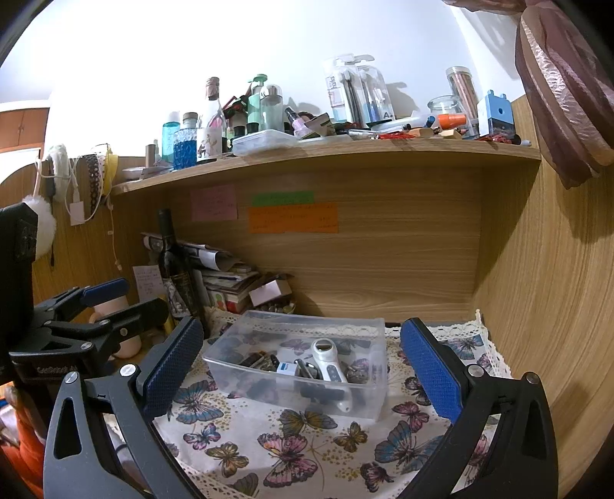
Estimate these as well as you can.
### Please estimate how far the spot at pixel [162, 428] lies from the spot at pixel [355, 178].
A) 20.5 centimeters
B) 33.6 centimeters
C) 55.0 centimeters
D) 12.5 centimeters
C

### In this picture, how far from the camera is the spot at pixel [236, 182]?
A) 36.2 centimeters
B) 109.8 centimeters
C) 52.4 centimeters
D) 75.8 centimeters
C

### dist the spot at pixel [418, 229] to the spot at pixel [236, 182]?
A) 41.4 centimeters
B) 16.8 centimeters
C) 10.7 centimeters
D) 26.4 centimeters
A

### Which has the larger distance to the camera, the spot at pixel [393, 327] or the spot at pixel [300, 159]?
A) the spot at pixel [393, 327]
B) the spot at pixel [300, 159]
A

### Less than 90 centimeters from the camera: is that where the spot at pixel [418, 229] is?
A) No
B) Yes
B

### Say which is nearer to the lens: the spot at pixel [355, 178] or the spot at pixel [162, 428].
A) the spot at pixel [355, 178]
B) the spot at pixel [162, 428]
B

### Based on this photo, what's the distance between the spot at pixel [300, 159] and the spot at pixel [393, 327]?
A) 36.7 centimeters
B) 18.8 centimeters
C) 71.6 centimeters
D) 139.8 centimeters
A

